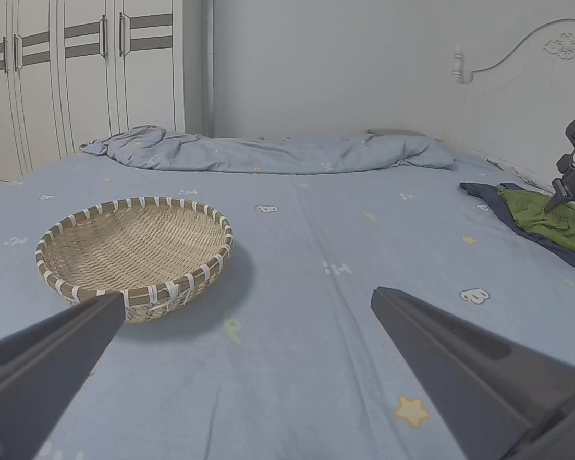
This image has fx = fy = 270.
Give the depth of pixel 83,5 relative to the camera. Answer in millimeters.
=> ~838 millimeters.
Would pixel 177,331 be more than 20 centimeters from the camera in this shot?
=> Yes.
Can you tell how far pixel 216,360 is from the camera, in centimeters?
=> ~28.8 centimeters.
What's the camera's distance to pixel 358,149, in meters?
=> ~0.985 meters.
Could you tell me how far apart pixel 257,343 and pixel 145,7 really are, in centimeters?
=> ~150.9 centimeters.
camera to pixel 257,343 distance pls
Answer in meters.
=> ~0.316 meters.
